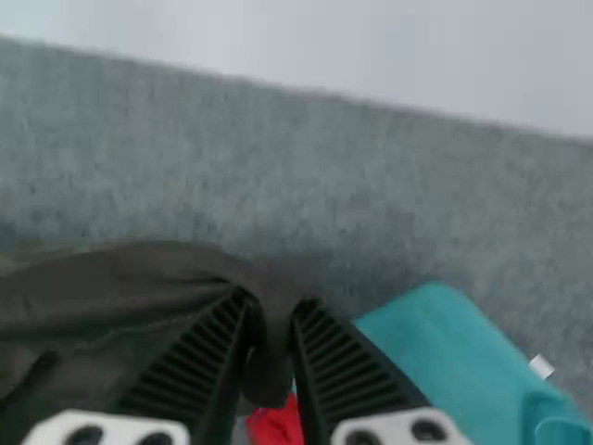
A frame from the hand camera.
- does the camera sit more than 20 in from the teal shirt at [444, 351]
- no
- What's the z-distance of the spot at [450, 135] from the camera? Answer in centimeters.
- Approximately 48.1 cm.
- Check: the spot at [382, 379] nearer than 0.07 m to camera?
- no
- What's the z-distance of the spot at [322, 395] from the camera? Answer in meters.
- It's about 0.088 m away.
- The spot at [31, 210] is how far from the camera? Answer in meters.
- Maybe 0.344 m.
